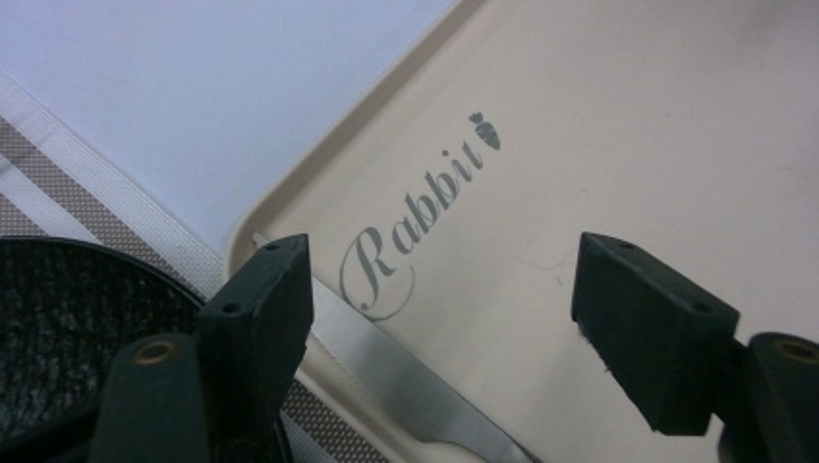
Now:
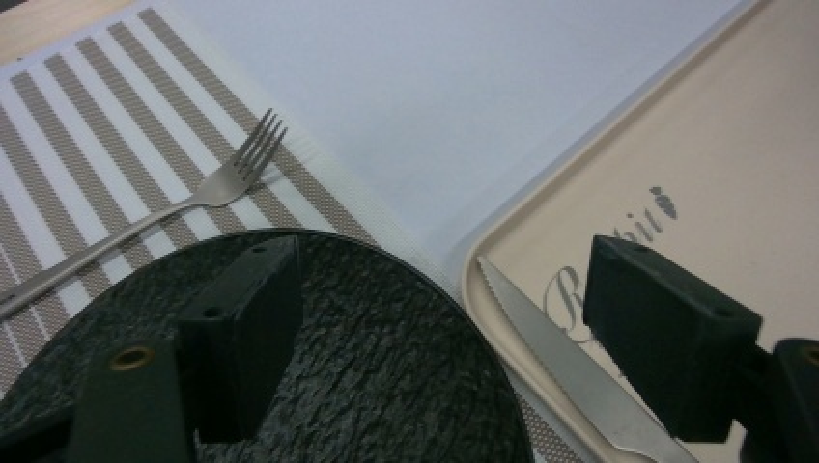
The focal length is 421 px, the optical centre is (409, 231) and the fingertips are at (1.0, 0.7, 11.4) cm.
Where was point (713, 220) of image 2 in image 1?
[541, 145]
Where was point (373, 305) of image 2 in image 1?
[107, 320]
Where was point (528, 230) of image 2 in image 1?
[321, 190]
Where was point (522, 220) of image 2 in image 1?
[313, 179]
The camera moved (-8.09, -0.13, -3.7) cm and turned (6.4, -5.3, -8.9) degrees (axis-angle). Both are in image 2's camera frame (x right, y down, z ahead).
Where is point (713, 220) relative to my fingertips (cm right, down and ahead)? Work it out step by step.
In image 1: (541, 145)
Lens distortion: small
Without the rotation = (541, 145) rotated by (-6.4, 5.3, 8.9) degrees = (591, 216)
Parallax in x = 591 − 713 = -122 px
Pixels from centre = 591 − 409 = 182 px
Depth = (focal length × move right − pixels from centre × move ahead) ÷ parallax = (421 × (-8.09) − 182 × (-3.7)) ÷ (-122) = (-3405.89 − (-673.4)) ÷ (-122) = -2732.49 ÷ (-122) = 22.4 cm
Right of the camera ≈ 16.3 cm
Down from the camera ≈ -0.6 cm
Offset = (right, down, depth) − fingertips = (16.3, -0.6, 22.4) − (1.0, 0.7, 11.4) = (15.3, -1.3, 11.0) cm
Would the fingertips close on that exact spot? no
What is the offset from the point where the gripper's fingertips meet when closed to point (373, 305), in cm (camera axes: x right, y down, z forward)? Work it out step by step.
In image 1: (107, 320)
Lens distortion: small
Without the rotation = (107, 320) rotated by (-6.4, 5.3, 8.9) degrees = (143, 320)
Parallax in x = 143 − 373 = -230 px
Pixels from centre = 143 − 409 = -266 px
Depth = (focal length × move right − pixels from centre × move ahead) ÷ parallax = (421 × (-8.09) − (-266) × (-3.7)) ÷ (-230) = (-3405.89 − 984.2) ÷ (-230) = -4390.09 ÷ (-230) = 19.1 cm
Right of the camera = (x − centre x) × depth ÷ focal length = (373 − 409) × 19.1 ÷ 421 = -1.6 cm
Down from the camera = (y − centre y) × depth ÷ focal length = (305 − 231) × 19.1 ÷ 421 = 3.4 cm
Offset = (right, down, depth) − fingertips = (-1.6, 3.4, 19.1) − (1.0, 0.7, 11.4) = (-2.6, 2.7, 7.7) cm
Would the fingertips close on that exact spot? no
